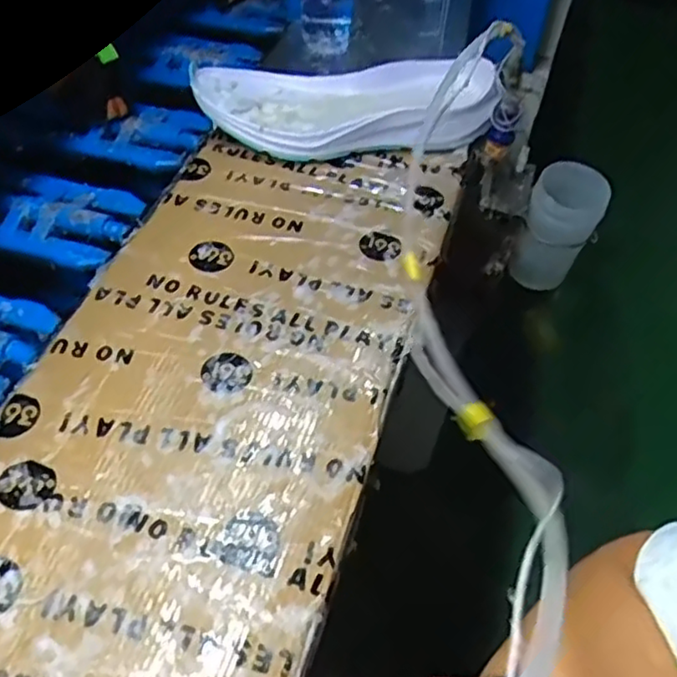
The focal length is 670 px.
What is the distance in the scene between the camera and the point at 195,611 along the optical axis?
1.160ft

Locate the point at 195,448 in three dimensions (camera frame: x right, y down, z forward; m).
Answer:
(-0.089, 0.068, 0.412)

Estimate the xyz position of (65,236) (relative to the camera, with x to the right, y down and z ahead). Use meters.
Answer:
(-0.241, -0.090, 0.588)

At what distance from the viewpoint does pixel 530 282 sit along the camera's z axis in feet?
2.46

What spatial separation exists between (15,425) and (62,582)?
0.11m

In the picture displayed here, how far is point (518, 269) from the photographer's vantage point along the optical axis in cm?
74.2

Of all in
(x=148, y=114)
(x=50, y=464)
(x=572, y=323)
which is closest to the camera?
(x=50, y=464)

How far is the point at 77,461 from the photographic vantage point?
1.325 ft

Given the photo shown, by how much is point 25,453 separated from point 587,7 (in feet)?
3.71

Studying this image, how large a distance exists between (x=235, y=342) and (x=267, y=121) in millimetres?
221

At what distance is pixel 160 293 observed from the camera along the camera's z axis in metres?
0.49

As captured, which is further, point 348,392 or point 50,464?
point 348,392

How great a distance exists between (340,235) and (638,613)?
1.188ft

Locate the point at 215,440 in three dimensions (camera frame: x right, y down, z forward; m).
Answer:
(-0.077, 0.064, 0.417)

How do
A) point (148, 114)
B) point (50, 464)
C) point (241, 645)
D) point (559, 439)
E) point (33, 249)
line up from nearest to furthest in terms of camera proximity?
point (241, 645) < point (50, 464) < point (33, 249) < point (148, 114) < point (559, 439)

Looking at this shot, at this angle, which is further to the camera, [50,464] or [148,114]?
[148,114]

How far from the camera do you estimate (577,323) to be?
1637 mm

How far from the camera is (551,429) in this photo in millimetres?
1334

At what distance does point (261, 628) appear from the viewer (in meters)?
0.35

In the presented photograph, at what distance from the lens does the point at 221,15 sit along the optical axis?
0.83 m

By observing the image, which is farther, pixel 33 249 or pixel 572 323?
pixel 572 323

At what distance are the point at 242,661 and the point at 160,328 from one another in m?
0.23

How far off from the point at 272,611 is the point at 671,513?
185.3 cm
